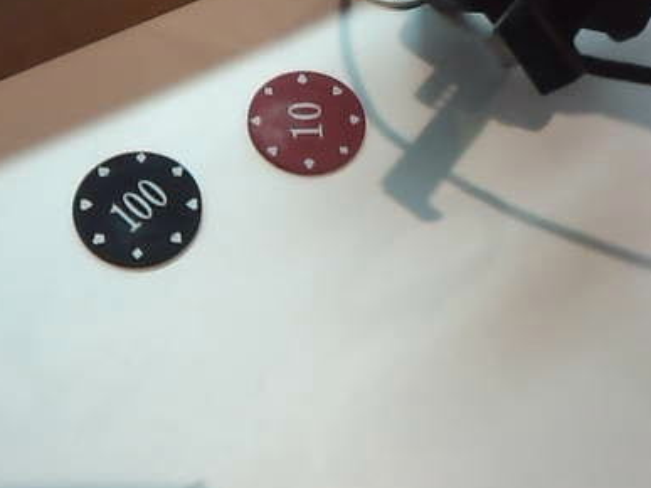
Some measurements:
quick q: point <500, 73> under 10 centimeters from the cam? Answer: No
distance from camera to point <640, 95>? Answer: 27 centimeters
I want to know how far point <42, 194> is from the camera. Answer: 23 centimeters
Distance from camera: which is greater, point <261, 22> or point <629, 362>? Answer: Point <261, 22>
Distance from camera: which is greater, point <22, 453> or point <381, 115>? Answer: Point <381, 115>
